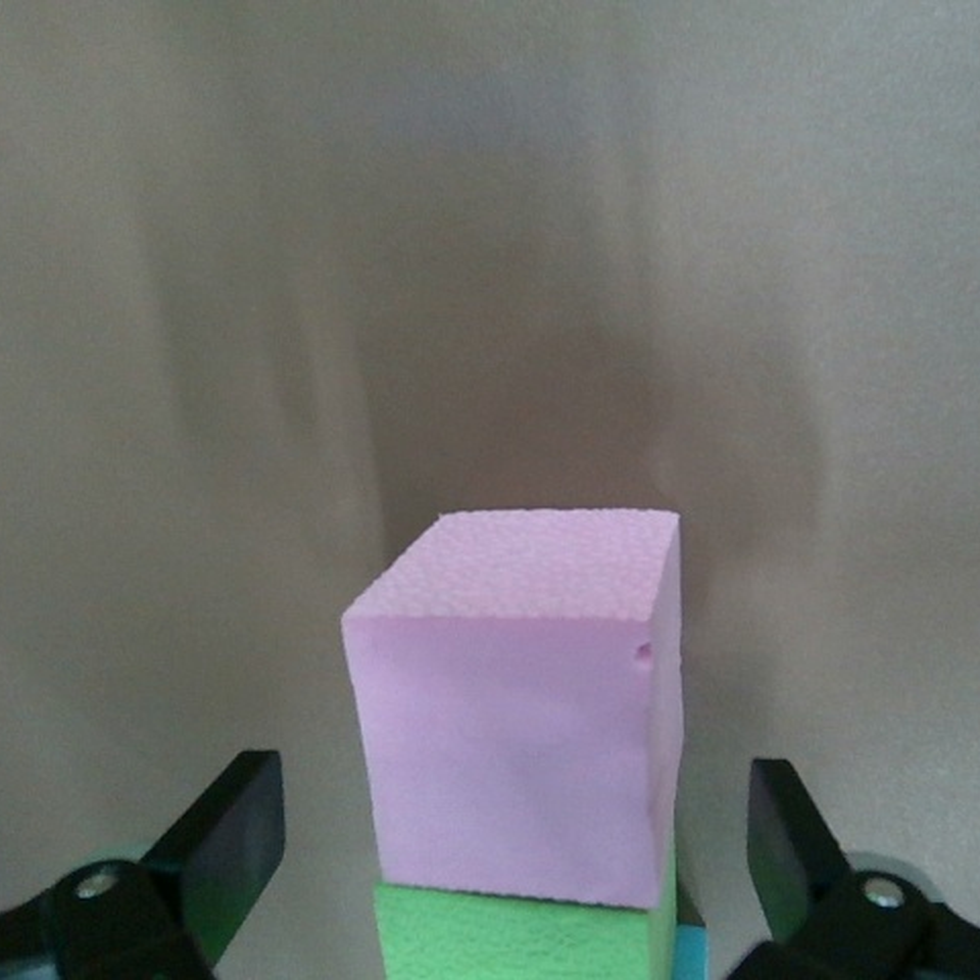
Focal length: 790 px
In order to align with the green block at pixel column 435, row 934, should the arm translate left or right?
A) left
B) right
A
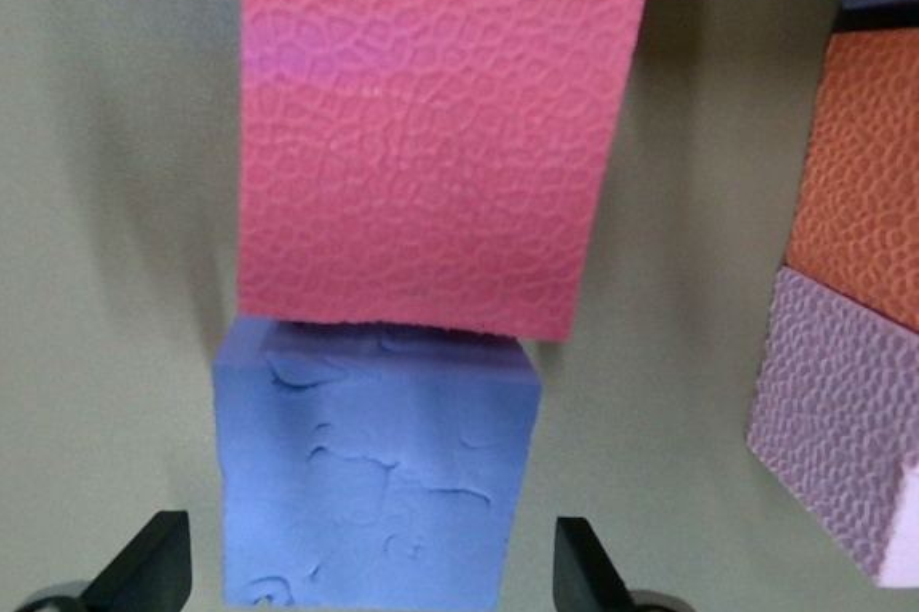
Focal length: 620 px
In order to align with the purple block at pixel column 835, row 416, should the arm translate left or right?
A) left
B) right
B
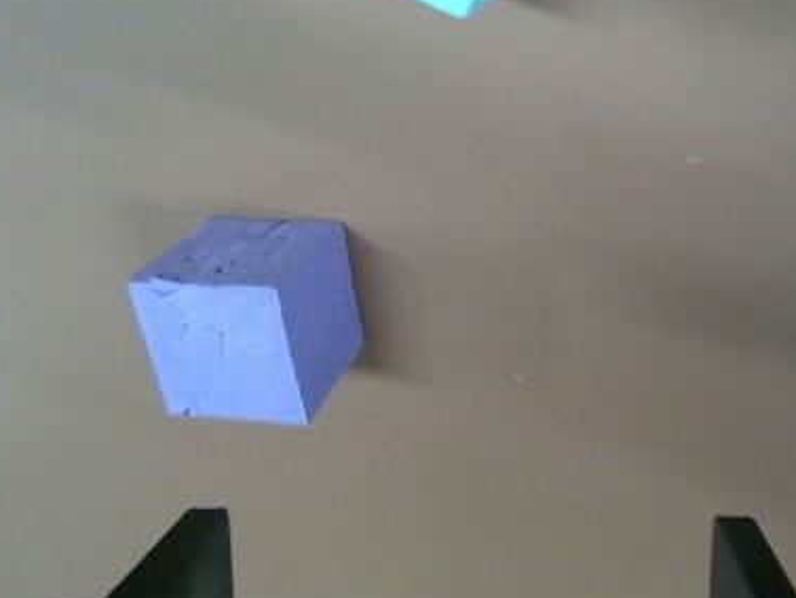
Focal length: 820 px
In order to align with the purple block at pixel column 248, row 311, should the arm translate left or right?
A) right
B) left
B
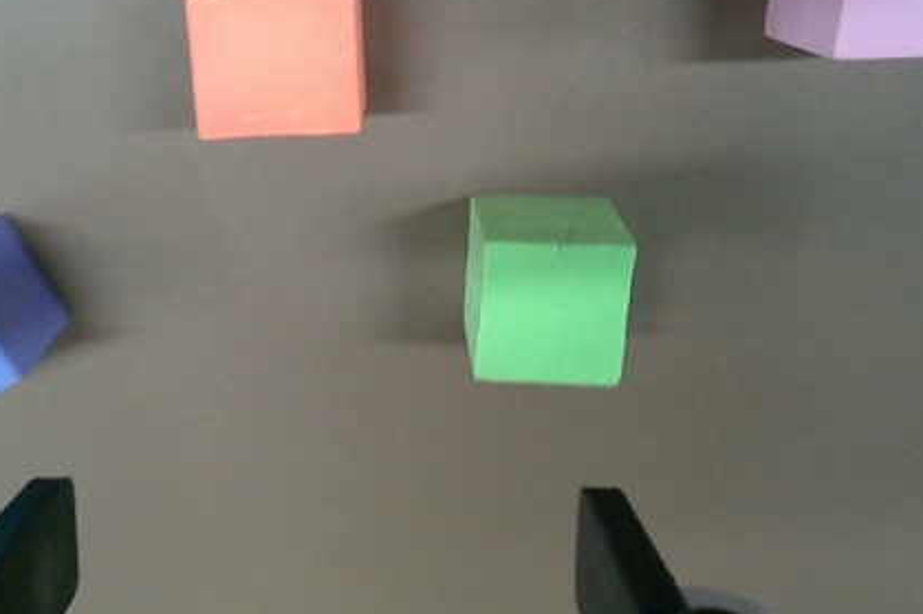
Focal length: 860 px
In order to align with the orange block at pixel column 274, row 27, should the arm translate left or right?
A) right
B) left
B
